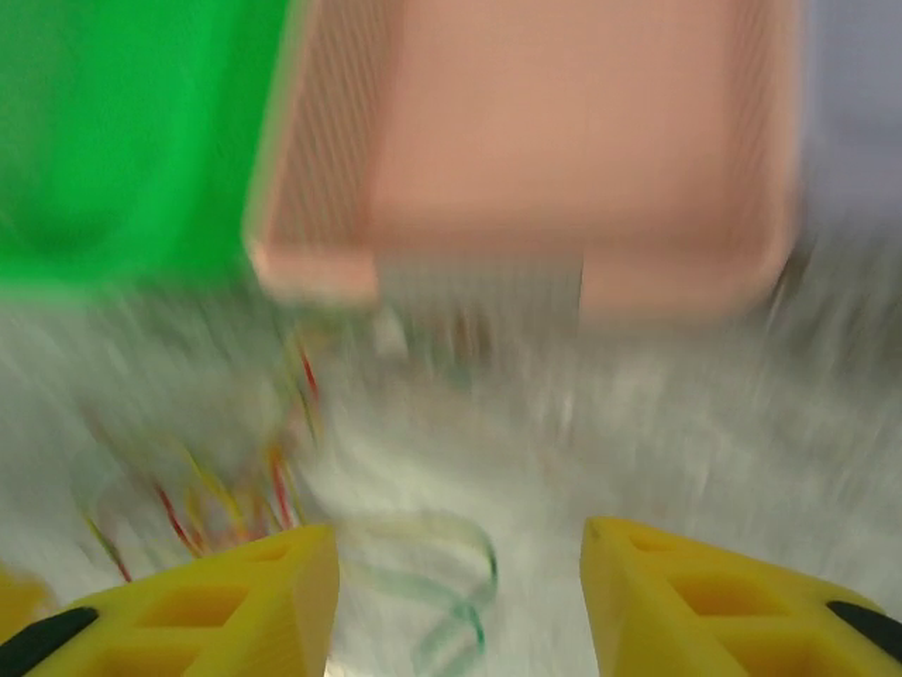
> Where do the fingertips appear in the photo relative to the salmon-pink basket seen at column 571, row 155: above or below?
Below
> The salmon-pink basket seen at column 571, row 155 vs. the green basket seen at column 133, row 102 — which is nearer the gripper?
The salmon-pink basket
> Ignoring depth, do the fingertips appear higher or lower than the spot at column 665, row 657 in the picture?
Higher
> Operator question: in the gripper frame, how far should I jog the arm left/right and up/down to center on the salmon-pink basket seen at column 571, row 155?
2.5 inches right; 1.4 inches up
